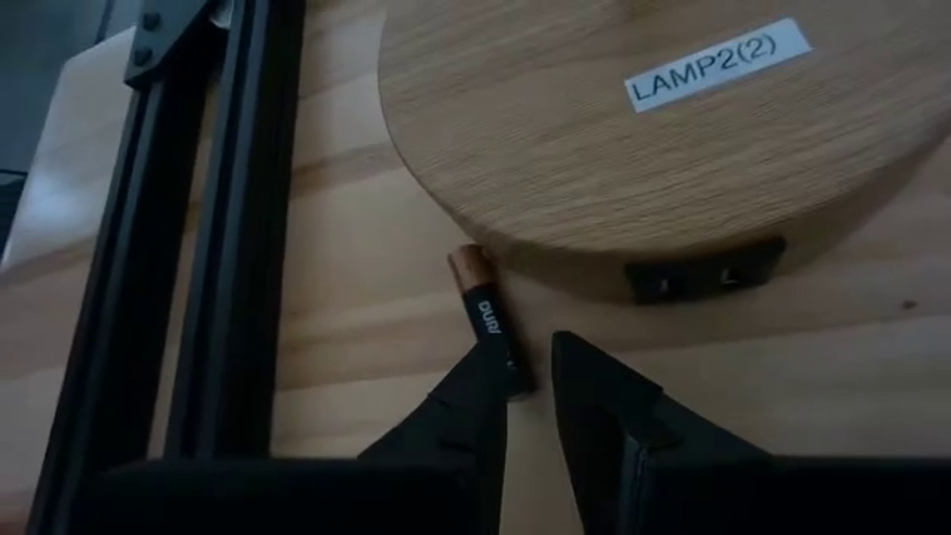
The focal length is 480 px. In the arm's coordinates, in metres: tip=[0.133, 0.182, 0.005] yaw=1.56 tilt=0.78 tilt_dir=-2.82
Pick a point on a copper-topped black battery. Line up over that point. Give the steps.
Copper-topped black battery: pixel (491, 321)
Spot straight below the gripper: (536, 366)
Offset right in the image ≈ -0.010 m
Offset up in the image ≈ 0.011 m
Image right, in the arm's axes = (cos(yaw), sin(yaw)) = (cos(1.56), sin(1.56)) = (0.011, 1.000)
Image up, in the arm's axes = (-sin(yaw), cos(yaw)) = (-1.000, 0.011)
Move = offset right × image right + offset up × image up = -0.010 × (0.011, 1.000) + 0.011 × (-1.000, 0.011) = (-0.011, -0.010) m
Goal = tip + move = (0.133, 0.182) + (-0.011, -0.010) = (0.122, 0.172) m
Distance to move = √((-0.011)² + (-0.010)²) = 0.015 m
Lined up already (within 0.02 m)? 0.015 < 0.02, so yes
